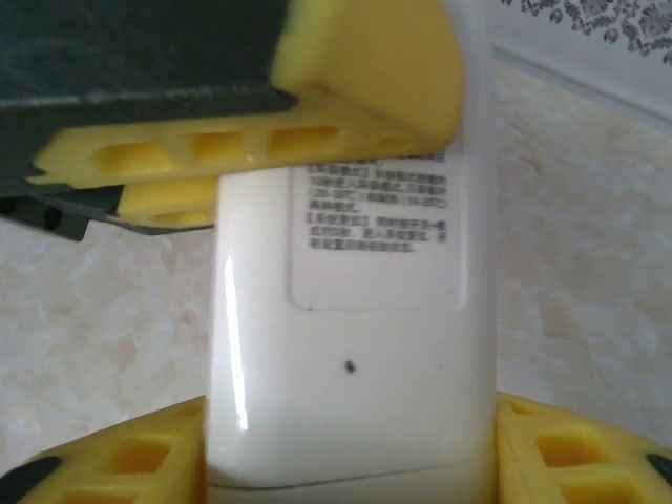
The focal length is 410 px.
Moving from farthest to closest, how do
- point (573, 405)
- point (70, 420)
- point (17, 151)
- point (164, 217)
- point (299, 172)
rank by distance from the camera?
point (70, 420) > point (573, 405) > point (164, 217) > point (299, 172) > point (17, 151)

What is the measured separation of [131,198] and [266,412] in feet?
0.15

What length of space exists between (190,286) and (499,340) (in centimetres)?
26.5

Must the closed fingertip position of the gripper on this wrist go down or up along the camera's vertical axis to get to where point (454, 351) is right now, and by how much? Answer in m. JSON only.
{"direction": "up", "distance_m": 0.019}

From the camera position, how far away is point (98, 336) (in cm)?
35.1

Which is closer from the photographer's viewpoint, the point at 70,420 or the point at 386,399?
the point at 386,399

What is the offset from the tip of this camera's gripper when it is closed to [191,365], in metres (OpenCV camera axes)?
(-0.117, 0.053, 0.239)

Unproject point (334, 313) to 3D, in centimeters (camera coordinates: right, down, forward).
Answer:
(0.0, 0.9, 6.7)

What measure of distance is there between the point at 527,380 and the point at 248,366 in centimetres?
29.8

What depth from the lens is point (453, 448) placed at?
67 mm

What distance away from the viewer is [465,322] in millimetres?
70

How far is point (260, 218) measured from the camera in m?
0.07

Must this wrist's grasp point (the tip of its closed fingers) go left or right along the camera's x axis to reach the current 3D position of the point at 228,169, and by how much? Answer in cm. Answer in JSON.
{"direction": "left", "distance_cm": 1.8}

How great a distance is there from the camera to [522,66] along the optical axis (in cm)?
47.2

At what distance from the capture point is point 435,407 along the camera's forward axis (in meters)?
0.07

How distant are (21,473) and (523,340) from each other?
1.074 feet

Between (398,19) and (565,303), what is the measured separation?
0.34m

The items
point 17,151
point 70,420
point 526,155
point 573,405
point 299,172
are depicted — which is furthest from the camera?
point 526,155

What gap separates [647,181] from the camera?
38.3 cm

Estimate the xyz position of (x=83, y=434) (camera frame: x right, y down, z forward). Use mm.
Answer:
(-193, 136, 313)

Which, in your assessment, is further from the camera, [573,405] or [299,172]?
[573,405]

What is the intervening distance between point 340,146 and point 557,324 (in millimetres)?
324

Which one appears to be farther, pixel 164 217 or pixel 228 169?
pixel 164 217

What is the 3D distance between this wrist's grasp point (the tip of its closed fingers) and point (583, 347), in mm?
294

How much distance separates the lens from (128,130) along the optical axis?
46mm

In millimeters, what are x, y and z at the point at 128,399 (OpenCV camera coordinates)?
(-164, 113, 323)

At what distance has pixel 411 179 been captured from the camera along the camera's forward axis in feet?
0.23
